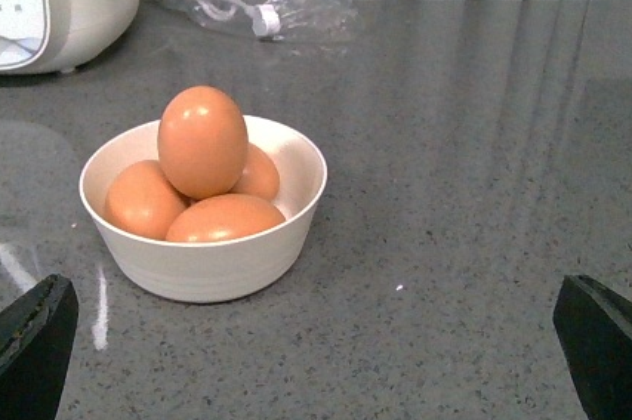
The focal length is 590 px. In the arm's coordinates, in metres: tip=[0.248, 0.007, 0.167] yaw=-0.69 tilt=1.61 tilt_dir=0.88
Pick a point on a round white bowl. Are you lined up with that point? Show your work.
Round white bowl: at (213, 263)
Where the gripper would land if it went straight down: below the image
Gap right in the image ≈ -0.028 m
Gap up in the image ≈ 0.119 m
Image right, in the arm's axes = (cos(yaw), sin(yaw)) = (cos(-0.69), sin(-0.69)) = (0.771, -0.637)
Image up, in the arm's axes = (-sin(yaw), cos(yaw)) = (0.637, 0.771)
Move = gap right × image right + gap up × image up = -0.028 × (0.771, -0.637) + 0.119 × (0.637, 0.771) = (0.054, 0.110) m
Target = tip + move = (0.248, 0.007) + (0.054, 0.110) = (0.302, 0.117) m
Length of the move = √(0.054² + 0.110²) = 0.123 m
Lined up (within 0.02 m)? 0.123 ≥ 0.02, so no
